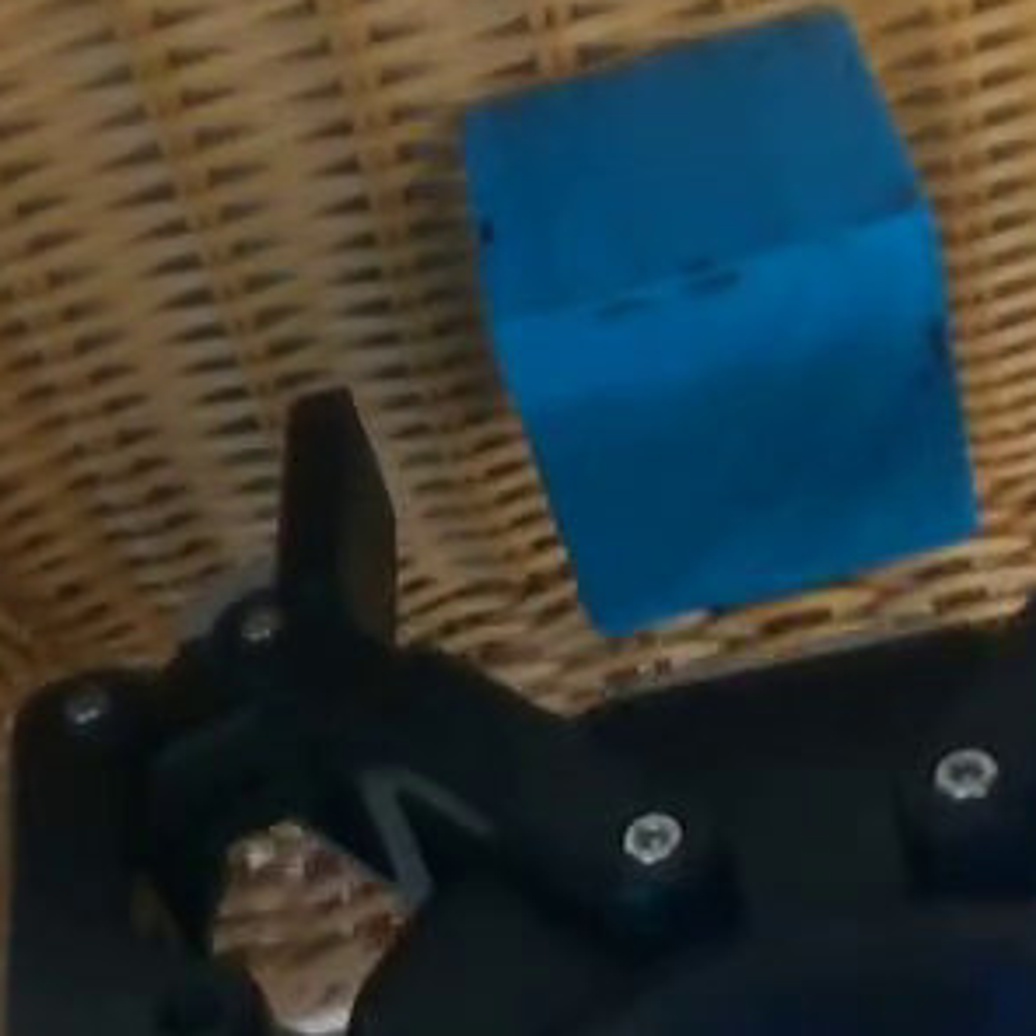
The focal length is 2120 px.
Question: Please work out how wide the blue cube near x=722, y=316 is.
Answer: My estimate is 0.051 m.

Question: Report the depth value at the blue cube near x=722, y=316.
Answer: Roughly 0.242 m from the viewpoint.

